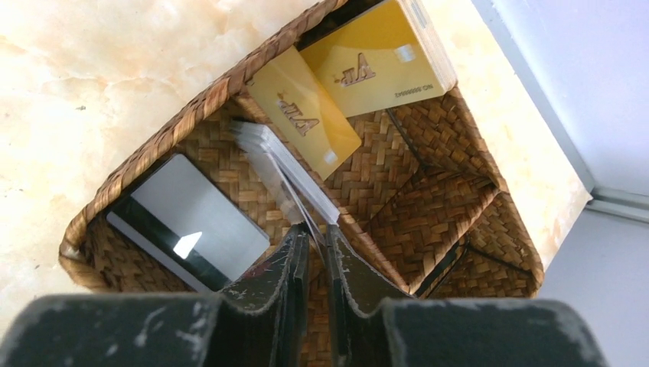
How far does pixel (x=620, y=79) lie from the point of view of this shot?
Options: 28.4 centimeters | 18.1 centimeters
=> 28.4 centimeters
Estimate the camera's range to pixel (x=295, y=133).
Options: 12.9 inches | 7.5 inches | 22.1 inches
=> 7.5 inches
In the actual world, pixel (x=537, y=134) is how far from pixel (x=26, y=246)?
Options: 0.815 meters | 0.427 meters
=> 0.427 meters
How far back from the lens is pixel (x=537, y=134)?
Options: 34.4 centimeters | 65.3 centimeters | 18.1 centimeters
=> 34.4 centimeters
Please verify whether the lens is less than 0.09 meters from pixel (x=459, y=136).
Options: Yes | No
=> No
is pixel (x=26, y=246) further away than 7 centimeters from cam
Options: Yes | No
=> Yes
